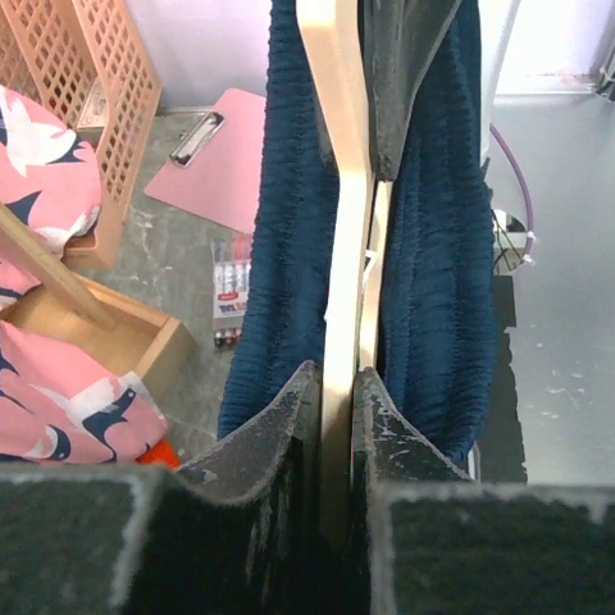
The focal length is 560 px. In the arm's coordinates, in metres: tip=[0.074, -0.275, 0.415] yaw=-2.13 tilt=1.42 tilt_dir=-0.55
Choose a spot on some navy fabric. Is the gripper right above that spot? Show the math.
Navy fabric: at (436, 365)
Spot straight below the gripper: (342, 375)
Gap right in the picture ≈ 0.028 m
Gap up in the picture ≈ 0.015 m
Picture right, in the arm's axes = (cos(yaw), sin(yaw)) = (cos(-2.13), sin(-2.13)) = (-0.531, -0.848)
Picture up, in the arm's axes = (-sin(yaw), cos(yaw)) = (0.848, -0.531)
Move = gap right × picture right + gap up × picture up = 0.028 × (-0.531, -0.848) + 0.015 × (0.848, -0.531) = (-0.002, -0.032) m
Goal = tip + move = (0.074, -0.275) + (-0.002, -0.032) = (0.072, -0.307) m
Length of the move = √((-0.002)² + (-0.032)²) = 0.032 m
Lined up (within 0.02 m)? 0.032 ≥ 0.02, so no
